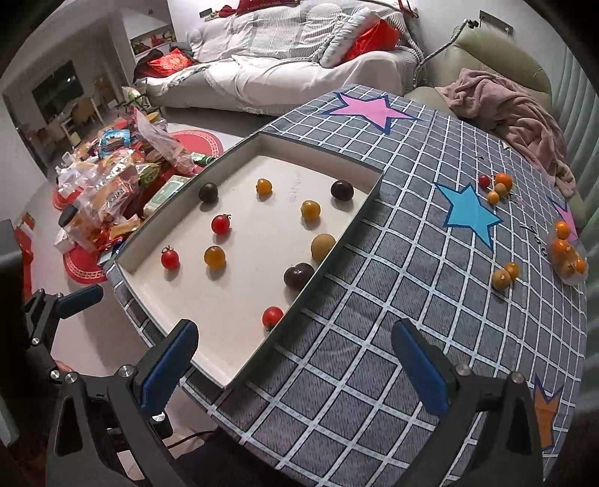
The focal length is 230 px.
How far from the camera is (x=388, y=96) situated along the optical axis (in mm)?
476

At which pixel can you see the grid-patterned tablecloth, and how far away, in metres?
(412, 285), 0.213 metres

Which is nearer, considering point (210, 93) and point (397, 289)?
point (397, 289)

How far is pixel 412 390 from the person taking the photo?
16.0cm

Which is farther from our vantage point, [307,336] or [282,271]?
[282,271]

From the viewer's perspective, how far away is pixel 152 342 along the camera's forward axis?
7.64 inches

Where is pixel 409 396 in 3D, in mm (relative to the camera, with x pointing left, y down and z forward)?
(-102, 124, 158)

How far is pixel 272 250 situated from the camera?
24.3 centimetres

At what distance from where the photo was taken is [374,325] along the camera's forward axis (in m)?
0.196

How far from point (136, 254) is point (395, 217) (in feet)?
1.065

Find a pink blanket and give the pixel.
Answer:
(505, 109)

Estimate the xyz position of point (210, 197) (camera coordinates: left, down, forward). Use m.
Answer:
(0.109, -0.076, 0.280)

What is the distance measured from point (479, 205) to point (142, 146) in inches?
40.47

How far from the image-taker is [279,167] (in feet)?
1.037

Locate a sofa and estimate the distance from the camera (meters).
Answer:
[285,75], 0.937 meters

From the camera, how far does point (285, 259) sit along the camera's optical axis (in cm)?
23.6

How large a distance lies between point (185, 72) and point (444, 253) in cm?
228.4

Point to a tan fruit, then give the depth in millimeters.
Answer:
(323, 242), 219 millimeters

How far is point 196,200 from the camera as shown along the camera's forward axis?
0.965 feet

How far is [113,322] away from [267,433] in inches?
39.60

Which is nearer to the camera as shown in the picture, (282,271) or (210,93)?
(282,271)

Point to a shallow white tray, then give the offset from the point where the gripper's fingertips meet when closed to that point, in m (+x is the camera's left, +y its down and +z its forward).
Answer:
(225,360), offset (0.063, 0.058, 0.058)
